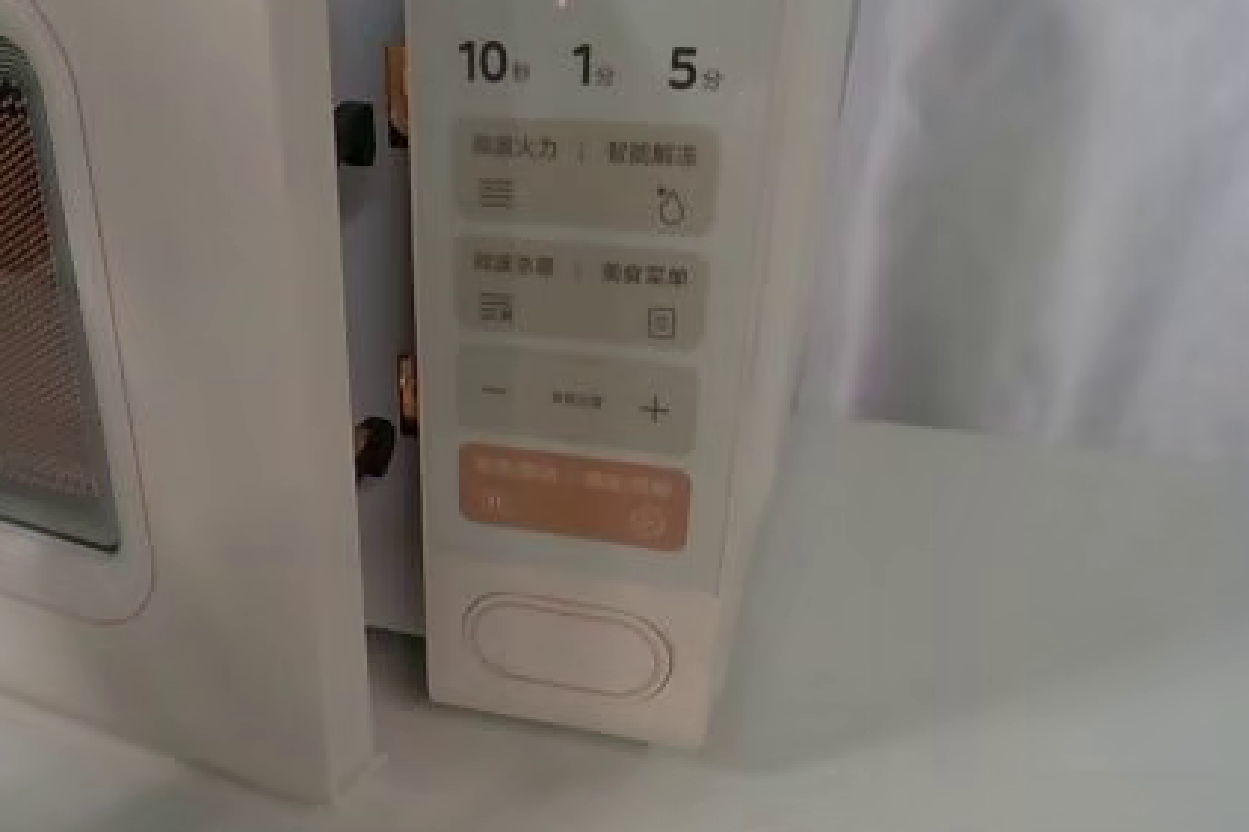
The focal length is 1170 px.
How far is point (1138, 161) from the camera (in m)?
0.514
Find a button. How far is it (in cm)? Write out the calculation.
Pixel: (569, 646)
Edge pixels: (469, 632), (671, 663)
Apparent span = √((671 − 469)² + (663 − 632)²) = 204 px
True span ≈ 5.5 cm
Depth = focal length × true span ÷ apparent span = 1170 × 5.5 ÷ 204 = 31.5 cm
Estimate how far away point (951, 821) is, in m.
0.315
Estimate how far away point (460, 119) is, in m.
0.253
